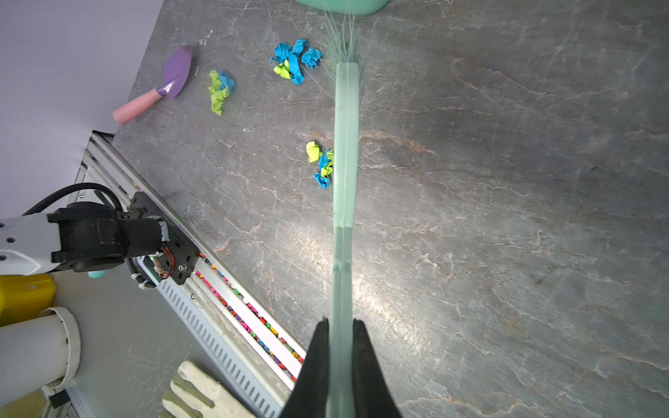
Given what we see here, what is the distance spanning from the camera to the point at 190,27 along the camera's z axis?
43.9 cm

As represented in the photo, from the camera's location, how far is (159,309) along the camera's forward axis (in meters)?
0.440

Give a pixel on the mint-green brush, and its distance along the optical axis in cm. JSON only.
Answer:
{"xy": [345, 180], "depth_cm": 9.3}

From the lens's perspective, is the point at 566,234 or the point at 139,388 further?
the point at 139,388

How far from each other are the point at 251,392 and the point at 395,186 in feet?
1.197

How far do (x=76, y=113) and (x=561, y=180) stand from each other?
85.5 centimetres

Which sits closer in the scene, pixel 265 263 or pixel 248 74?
pixel 265 263

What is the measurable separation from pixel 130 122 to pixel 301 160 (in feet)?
1.411

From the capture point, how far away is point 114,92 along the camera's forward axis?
0.533 meters

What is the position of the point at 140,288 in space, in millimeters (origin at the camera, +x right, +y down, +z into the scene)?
(-390, 161, 463)

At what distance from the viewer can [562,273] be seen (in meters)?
0.232

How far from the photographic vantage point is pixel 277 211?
355 millimetres

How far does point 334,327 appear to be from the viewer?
0.265 feet

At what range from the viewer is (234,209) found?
1.265 feet

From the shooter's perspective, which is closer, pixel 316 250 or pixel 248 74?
pixel 316 250

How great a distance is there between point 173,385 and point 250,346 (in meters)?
0.166

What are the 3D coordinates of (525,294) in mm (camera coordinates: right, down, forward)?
(193, 90, 242)

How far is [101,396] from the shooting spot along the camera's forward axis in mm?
495
